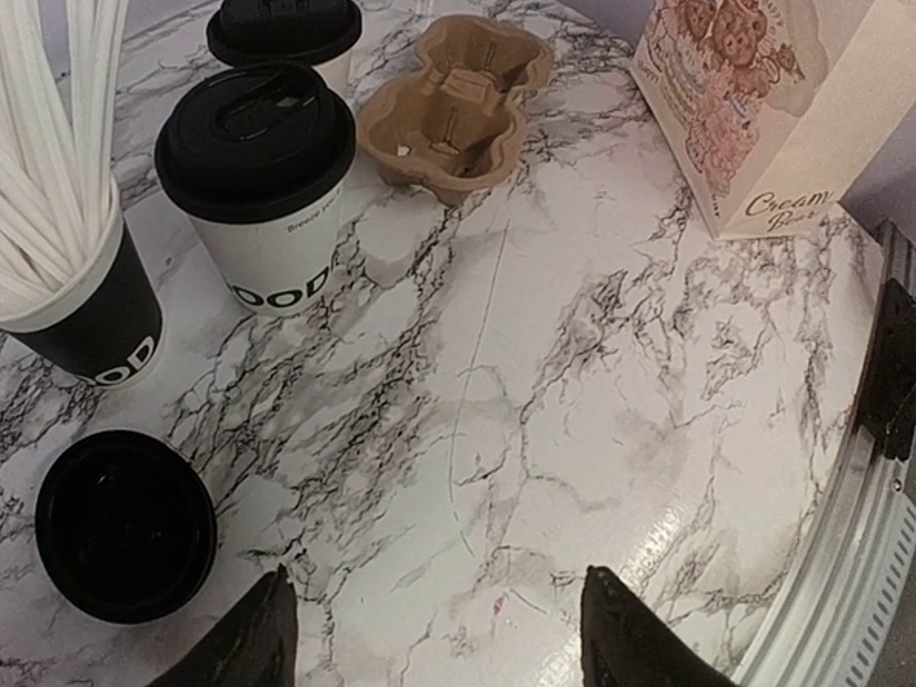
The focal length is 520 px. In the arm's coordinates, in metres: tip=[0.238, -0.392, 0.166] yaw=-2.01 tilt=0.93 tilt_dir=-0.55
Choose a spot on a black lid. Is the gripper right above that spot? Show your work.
Black lid: pixel (285, 17)
Going straight down, the gripper lands at: (391, 590)
Gap right in the image ≈ -0.072 m
Gap up in the image ≈ 0.258 m
Image right, in the arm's axes = (cos(yaw), sin(yaw)) = (cos(-2.01), sin(-2.01)) = (-0.425, -0.905)
Image up, in the arm's axes = (-sin(yaw), cos(yaw)) = (0.905, -0.425)
Move = gap right × image right + gap up × image up = -0.072 × (-0.425, -0.905) + 0.258 × (0.905, -0.425) = (0.264, -0.044) m
Target = tip + move = (0.238, -0.392) + (0.264, -0.044) = (0.502, -0.436) m
Length of the move = √(0.264² + (-0.044)²) = 0.268 m
Lined up (within 0.02 m)? 0.268 ≥ 0.02, so no
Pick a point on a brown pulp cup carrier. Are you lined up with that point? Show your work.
Brown pulp cup carrier: pixel (442, 128)
Going straight down, the gripper lands at: (391, 590)
Gap right in the image ≈ 0.027 m
Gap up in the image ≈ 0.298 m
Image right, in the arm's axes = (cos(yaw), sin(yaw)) = (cos(-2.01), sin(-2.01)) = (-0.425, -0.905)
Image up, in the arm's axes = (-sin(yaw), cos(yaw)) = (0.905, -0.425)
Move = gap right × image right + gap up × image up = 0.027 × (-0.425, -0.905) + 0.298 × (0.905, -0.425) = (0.258, -0.151) m
Target = tip + move = (0.238, -0.392) + (0.258, -0.151) = (0.496, -0.543) m
Length of the move = √(0.258² + (-0.151)²) = 0.299 m
Lined up (within 0.02 m)? 0.299 ≥ 0.02, so no
